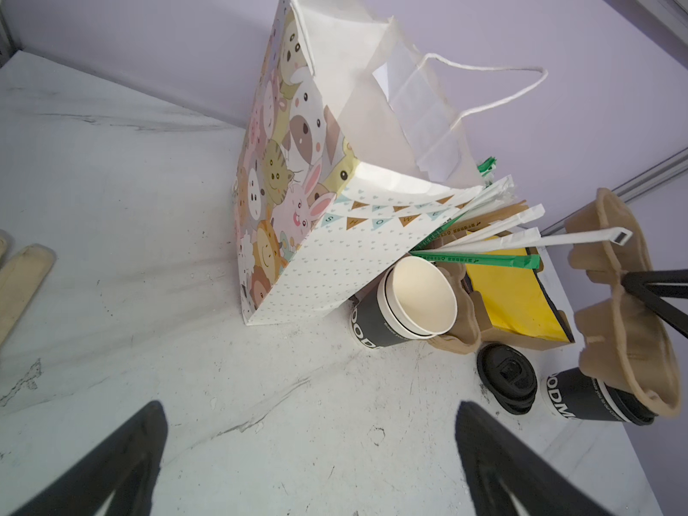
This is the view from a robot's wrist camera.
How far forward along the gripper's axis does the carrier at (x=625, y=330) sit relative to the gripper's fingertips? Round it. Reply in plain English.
Along where the gripper points, the separation between its tips and the carrier at (x=625, y=330) is 15 cm.
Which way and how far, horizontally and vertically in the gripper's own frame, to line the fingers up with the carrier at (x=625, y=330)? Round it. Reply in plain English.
The sideways and vertical offset from the gripper's axis to the carrier at (x=625, y=330) is 29 cm to the right and 9 cm down.
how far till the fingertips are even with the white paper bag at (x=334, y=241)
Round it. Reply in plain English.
The gripper's remaining advance to be level with the white paper bag at (x=334, y=241) is 15 cm.
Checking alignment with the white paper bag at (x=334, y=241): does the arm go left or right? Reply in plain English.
The white paper bag at (x=334, y=241) lies to the gripper's right.
